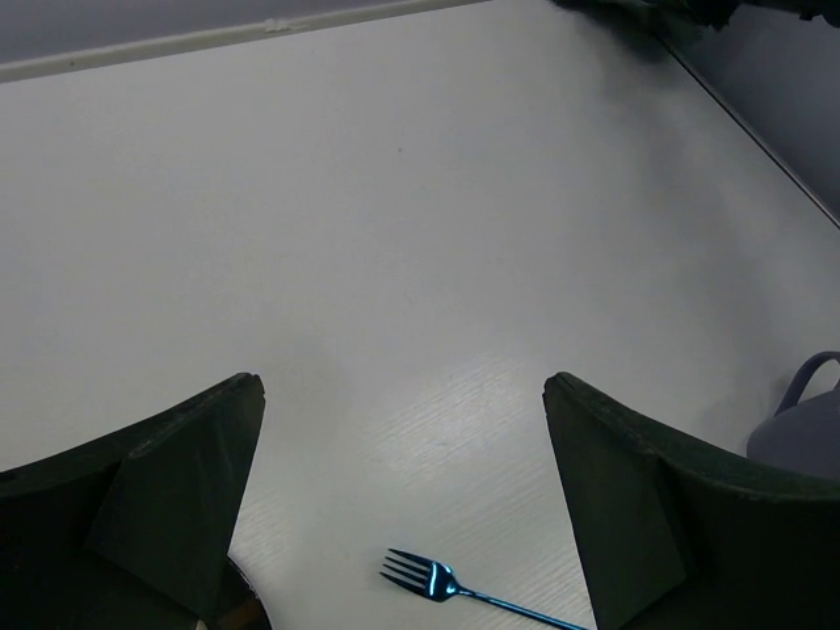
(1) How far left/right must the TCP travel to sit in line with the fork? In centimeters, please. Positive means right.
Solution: 1.0
